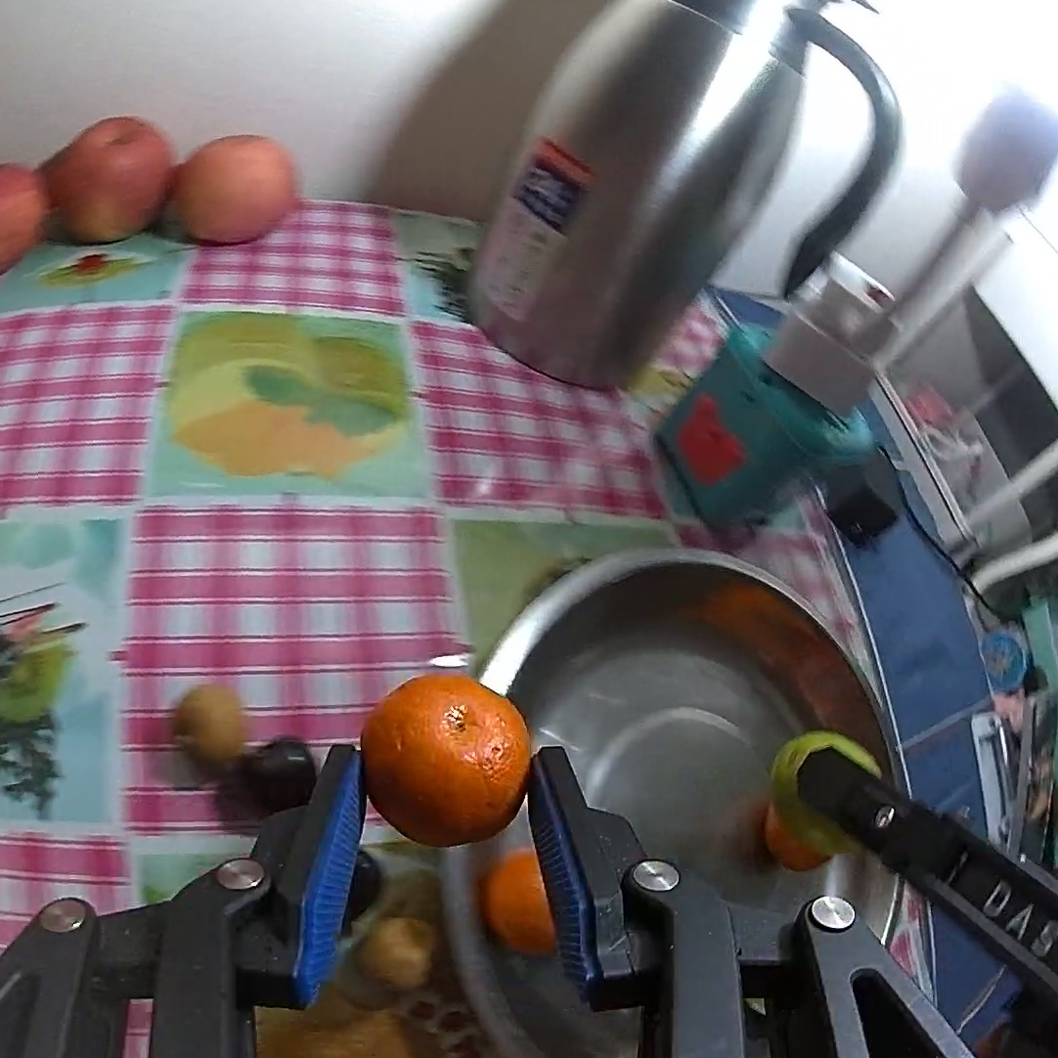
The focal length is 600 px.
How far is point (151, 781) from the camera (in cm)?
17.9
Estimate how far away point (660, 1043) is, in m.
0.051
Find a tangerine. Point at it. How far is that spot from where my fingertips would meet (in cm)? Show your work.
Where the fingertips would meet: pixel (438, 759), depth ≈ 13.1 cm
Tangerine: pixel (448, 755), depth ≈ 11.4 cm
Forward = object depth - fingertip depth = 11.4 - 13.1 = -1.7 cm
Right of the fingertips ≈ 0.2 cm
Down from the fingertips ≈ -0.5 cm
Straight-line distance = √(forward² + right² + down²) = √((-1.7)² + 0.2² + (-0.5)²) = 1.8 cm
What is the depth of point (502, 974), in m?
0.165
